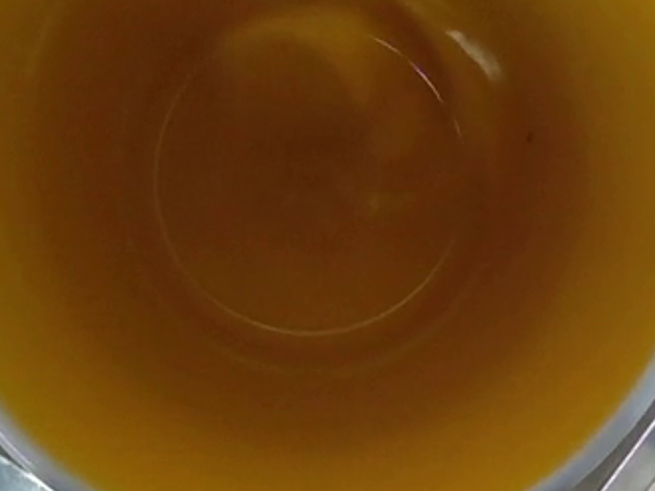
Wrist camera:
The z-distance from the camera to the spot at (488, 96) is 14.5 cm.
Between the spot at (260, 334) and the spot at (34, 154), the distance is 6.2 cm.
The camera depth at the spot at (260, 334) is 16.3 cm.
Between the spot at (56, 144) and the spot at (178, 232), the one that comes first in depth is the spot at (56, 144).
The distance from the camera to the spot at (330, 188) exceeds that to the spot at (122, 8) by 4.2 cm.
The camera depth at the spot at (34, 154) is 11.5 cm.
The spot at (122, 8) lies at a distance from the spot at (488, 96) of about 5.9 cm.
